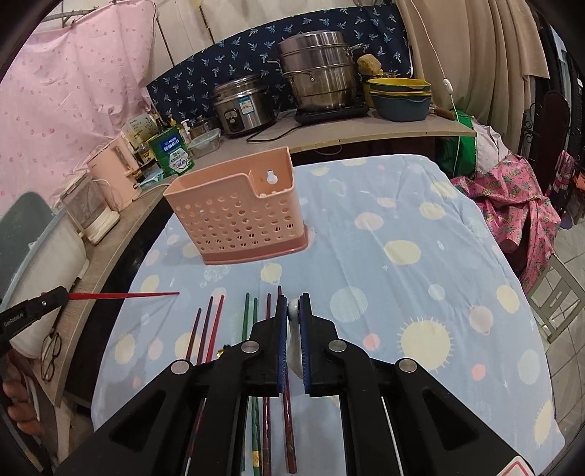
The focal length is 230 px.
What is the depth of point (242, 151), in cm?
72.9
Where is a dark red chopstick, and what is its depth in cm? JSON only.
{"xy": [287, 409], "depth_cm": 19.0}
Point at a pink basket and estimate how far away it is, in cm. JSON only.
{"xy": [238, 214], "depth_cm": 29.7}
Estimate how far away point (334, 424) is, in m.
0.170
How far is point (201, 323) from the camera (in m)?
0.293
